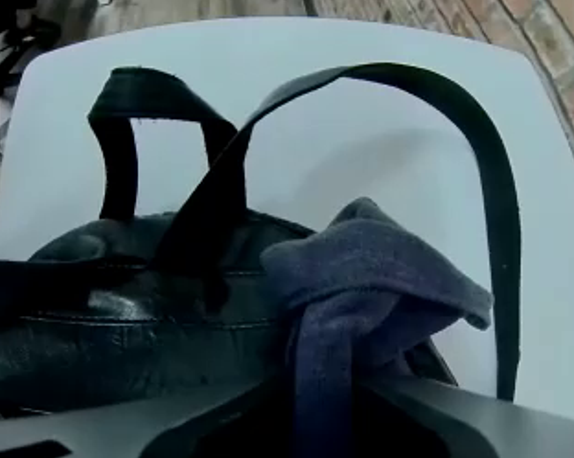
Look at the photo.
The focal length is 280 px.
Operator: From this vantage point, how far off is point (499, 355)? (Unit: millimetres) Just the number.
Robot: 178
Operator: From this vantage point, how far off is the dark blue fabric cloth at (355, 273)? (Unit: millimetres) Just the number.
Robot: 105
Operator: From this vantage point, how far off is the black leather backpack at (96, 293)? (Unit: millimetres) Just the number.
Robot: 117
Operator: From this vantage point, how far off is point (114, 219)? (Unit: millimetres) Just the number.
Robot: 141
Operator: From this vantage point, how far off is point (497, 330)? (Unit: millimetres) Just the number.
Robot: 182
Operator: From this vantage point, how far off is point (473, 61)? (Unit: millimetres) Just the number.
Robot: 244
